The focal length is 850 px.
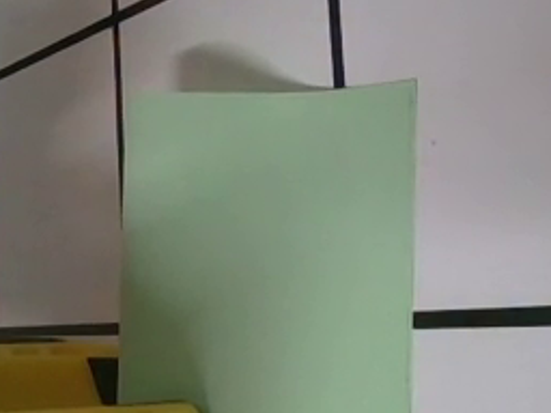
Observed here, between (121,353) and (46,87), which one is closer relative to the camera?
(121,353)

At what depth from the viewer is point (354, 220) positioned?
202 mm

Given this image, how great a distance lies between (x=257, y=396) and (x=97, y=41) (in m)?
0.136

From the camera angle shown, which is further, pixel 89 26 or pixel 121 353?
pixel 89 26

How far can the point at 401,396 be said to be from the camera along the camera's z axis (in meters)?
0.191

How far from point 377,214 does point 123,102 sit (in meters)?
0.117

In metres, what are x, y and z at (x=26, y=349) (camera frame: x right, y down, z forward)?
(-0.071, 0.042, 0.261)

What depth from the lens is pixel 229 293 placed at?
23.6 centimetres

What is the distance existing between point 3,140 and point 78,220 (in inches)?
2.65

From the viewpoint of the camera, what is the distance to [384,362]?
194mm

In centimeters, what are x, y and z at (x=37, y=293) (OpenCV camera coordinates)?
(-8.5, 3.2, 32.5)

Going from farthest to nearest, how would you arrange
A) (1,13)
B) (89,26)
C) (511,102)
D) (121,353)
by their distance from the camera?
1. (1,13)
2. (89,26)
3. (121,353)
4. (511,102)

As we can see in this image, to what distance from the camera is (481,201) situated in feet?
0.571

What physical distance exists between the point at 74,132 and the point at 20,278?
0.066m

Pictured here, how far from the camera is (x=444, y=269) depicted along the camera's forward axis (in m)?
0.181

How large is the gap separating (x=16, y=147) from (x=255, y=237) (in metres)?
0.146

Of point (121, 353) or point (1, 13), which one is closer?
point (121, 353)

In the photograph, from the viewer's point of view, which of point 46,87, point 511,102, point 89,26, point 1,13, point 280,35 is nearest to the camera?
point 511,102

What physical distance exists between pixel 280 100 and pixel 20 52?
154 mm

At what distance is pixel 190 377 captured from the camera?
24.1 centimetres

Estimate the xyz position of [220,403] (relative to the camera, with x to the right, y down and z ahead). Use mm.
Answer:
(-14, 53, 234)

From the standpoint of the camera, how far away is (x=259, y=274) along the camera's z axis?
0.746 ft

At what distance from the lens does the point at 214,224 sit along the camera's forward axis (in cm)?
24.3
